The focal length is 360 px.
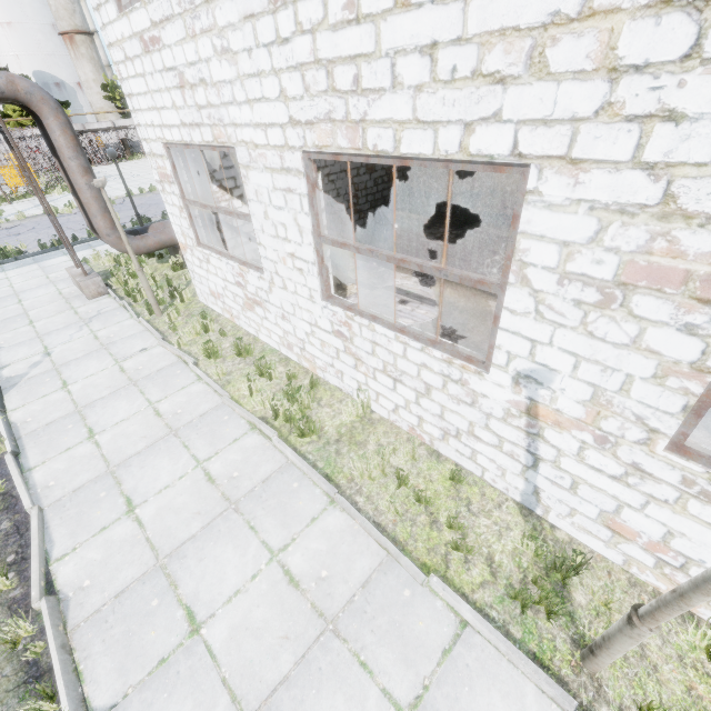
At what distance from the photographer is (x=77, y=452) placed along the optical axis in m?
5.86

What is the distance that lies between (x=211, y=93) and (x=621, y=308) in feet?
19.5

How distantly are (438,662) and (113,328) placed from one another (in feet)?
32.0

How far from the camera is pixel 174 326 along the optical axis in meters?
8.66

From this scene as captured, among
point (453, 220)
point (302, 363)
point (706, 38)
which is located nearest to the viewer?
point (706, 38)

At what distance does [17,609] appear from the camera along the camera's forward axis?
404cm

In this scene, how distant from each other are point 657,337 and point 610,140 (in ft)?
4.81

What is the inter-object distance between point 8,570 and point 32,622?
3.02 ft

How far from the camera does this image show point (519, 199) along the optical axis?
9.76 feet

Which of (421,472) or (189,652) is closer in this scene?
(189,652)

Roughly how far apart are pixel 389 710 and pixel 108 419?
6134mm

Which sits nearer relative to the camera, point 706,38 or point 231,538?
point 706,38

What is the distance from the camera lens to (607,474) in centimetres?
356

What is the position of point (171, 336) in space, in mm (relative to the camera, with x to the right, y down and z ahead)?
(-4469, -473, 8641)

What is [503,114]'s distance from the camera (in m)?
2.74

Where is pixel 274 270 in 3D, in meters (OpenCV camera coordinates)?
(-1.43, -1.51, 6.32)

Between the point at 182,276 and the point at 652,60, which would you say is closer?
the point at 652,60

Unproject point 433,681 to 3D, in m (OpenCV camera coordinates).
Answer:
(0.73, 3.04, 3.31)

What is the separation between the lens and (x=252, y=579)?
412 cm

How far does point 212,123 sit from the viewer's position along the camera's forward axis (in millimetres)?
5551

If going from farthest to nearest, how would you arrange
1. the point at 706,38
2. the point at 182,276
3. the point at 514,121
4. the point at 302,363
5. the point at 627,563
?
1. the point at 182,276
2. the point at 302,363
3. the point at 627,563
4. the point at 514,121
5. the point at 706,38

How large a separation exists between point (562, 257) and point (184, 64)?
606 centimetres

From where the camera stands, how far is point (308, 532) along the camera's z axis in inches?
178
